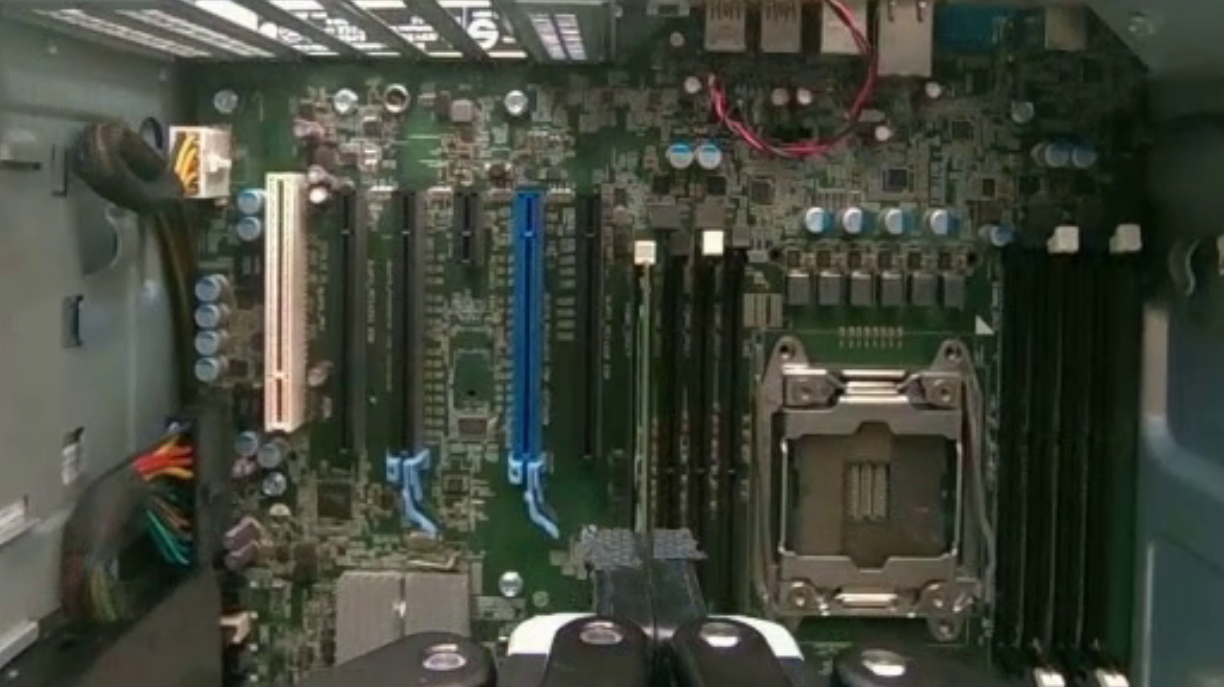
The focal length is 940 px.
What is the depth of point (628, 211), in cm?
32.2
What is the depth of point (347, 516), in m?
0.33
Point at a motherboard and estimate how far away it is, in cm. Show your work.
Location: (523, 318)
Opposite edges: (202, 359), (1105, 315)
Span in pixels = √((1105 − 202)² + (359 − 315)²) = 904 px
Actual span ≈ 30.8 cm
Depth = focal length × actual span / span in pixels = 940 × 30.8 / 904 = 32.0 cm
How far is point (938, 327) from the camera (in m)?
0.32
